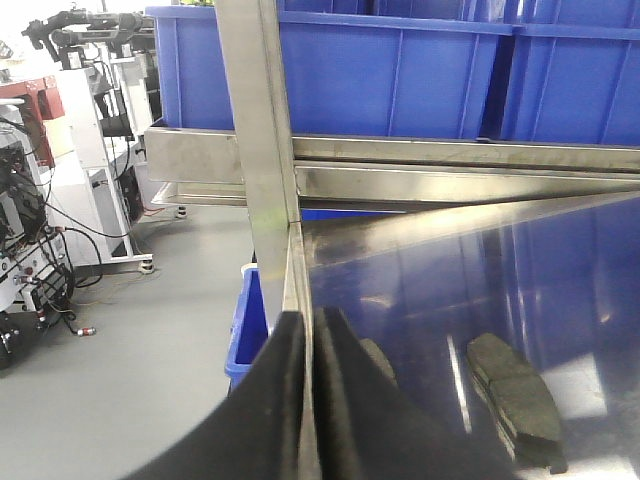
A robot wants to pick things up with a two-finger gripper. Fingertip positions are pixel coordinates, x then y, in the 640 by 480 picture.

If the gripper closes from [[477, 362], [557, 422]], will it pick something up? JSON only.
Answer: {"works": false, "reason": "too_narrow"}

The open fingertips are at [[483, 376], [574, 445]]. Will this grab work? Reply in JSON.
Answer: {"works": false, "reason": "finger_hits_object"}

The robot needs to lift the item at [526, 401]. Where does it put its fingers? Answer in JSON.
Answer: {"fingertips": [[469, 392], [558, 385]]}

